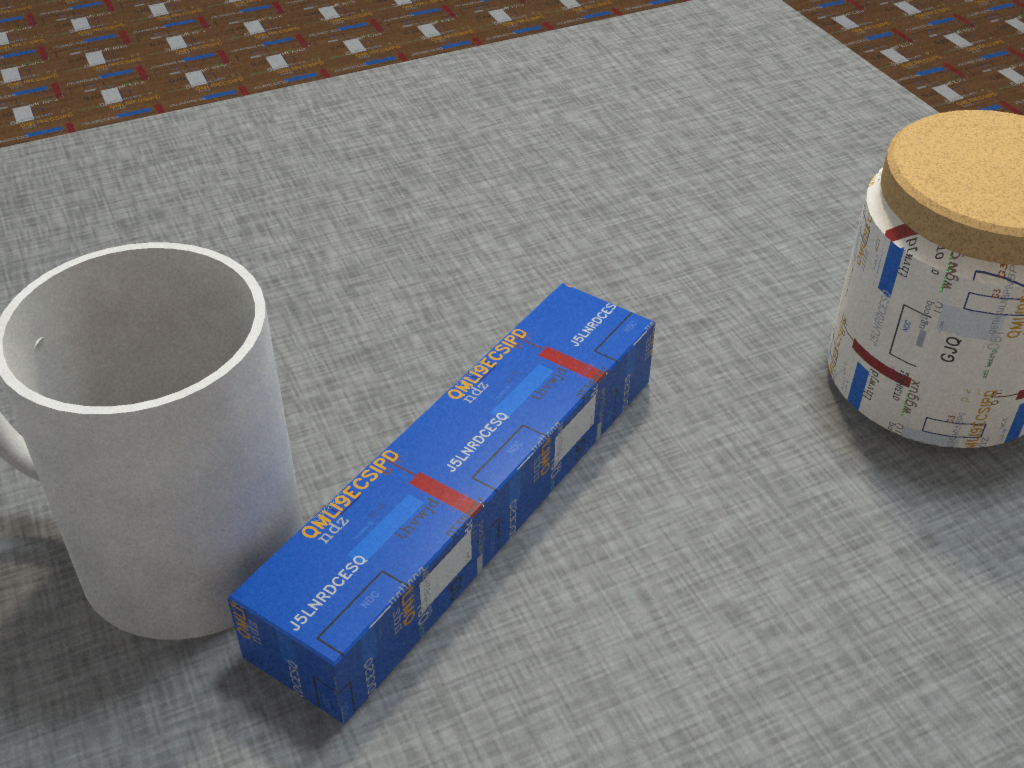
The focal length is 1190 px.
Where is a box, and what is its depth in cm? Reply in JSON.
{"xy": [440, 502], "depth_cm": 39.8}
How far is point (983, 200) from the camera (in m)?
0.405
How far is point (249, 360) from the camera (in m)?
0.347
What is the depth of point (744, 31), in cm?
71.9
